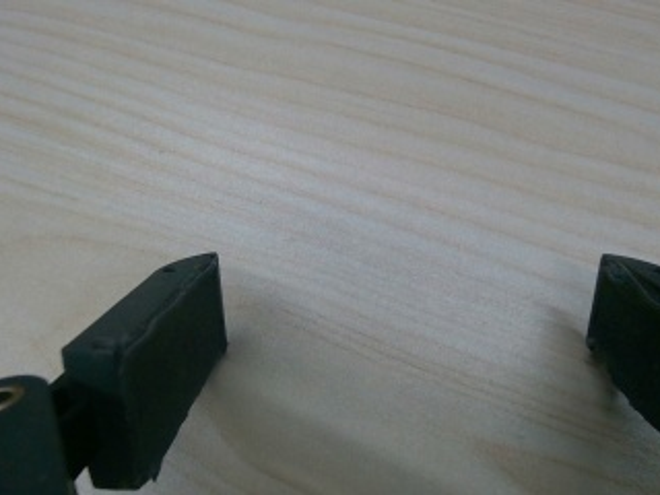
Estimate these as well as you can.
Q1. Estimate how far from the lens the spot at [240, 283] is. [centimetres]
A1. 11.2 cm

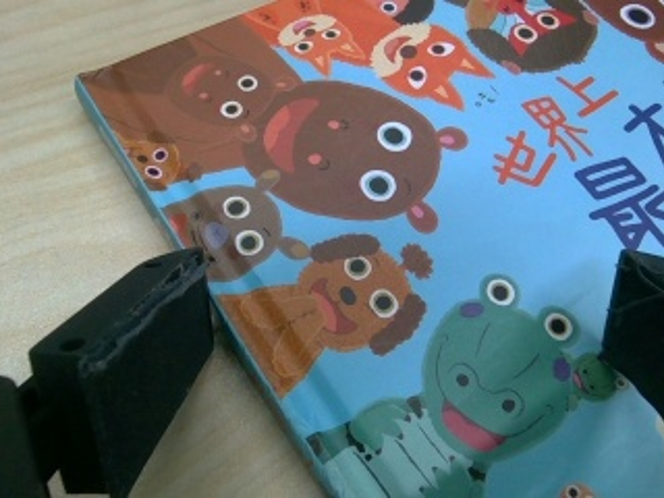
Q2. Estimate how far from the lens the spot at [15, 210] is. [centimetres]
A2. 11.0 cm

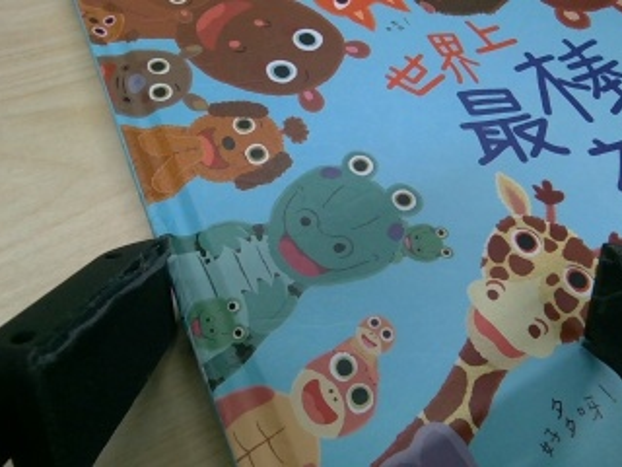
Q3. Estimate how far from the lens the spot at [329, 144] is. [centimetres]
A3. 10.8 cm

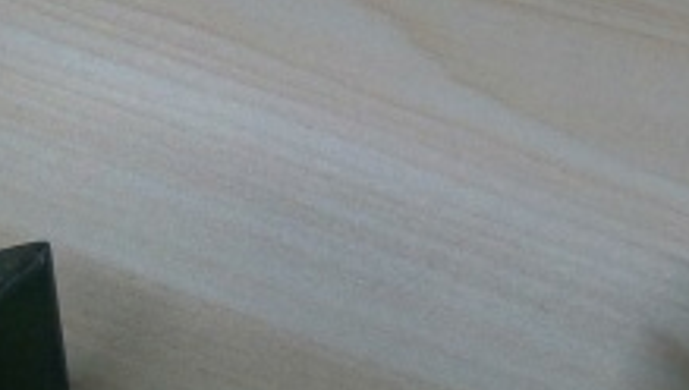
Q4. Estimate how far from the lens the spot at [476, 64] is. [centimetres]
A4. 12.8 cm

